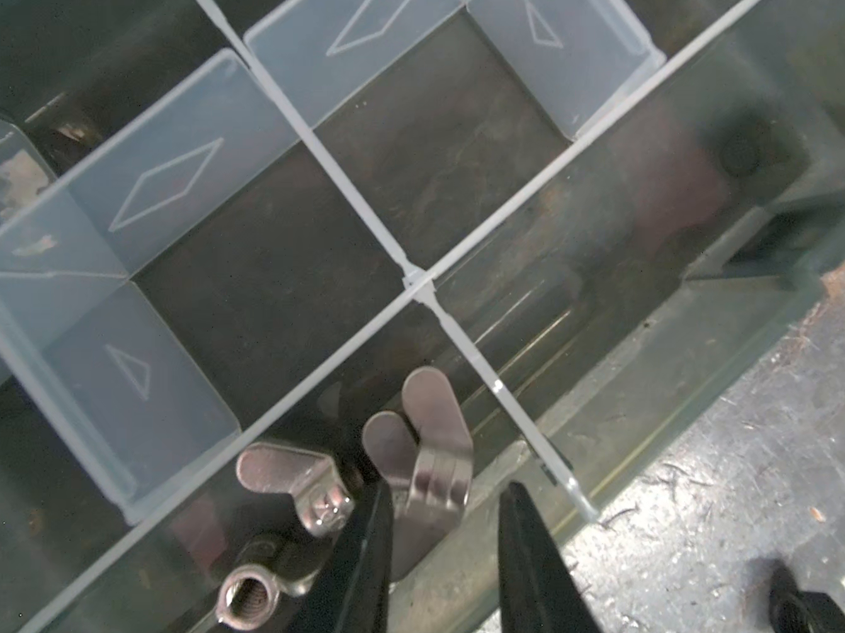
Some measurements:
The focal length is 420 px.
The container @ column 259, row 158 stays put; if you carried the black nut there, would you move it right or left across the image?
Left.
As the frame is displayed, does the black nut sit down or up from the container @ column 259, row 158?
Down.
